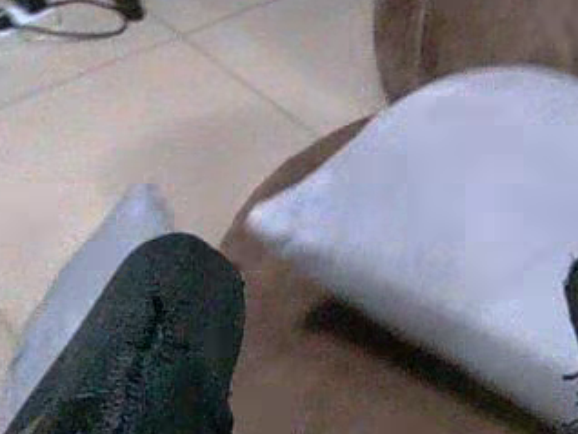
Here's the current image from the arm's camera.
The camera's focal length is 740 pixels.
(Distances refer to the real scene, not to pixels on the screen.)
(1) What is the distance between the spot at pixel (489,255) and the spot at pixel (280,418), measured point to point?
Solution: 166 mm.
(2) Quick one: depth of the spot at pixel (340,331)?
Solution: 465 mm.
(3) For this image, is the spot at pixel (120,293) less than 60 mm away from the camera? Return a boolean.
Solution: False
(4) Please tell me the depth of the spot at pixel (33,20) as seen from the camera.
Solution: 1476 mm.
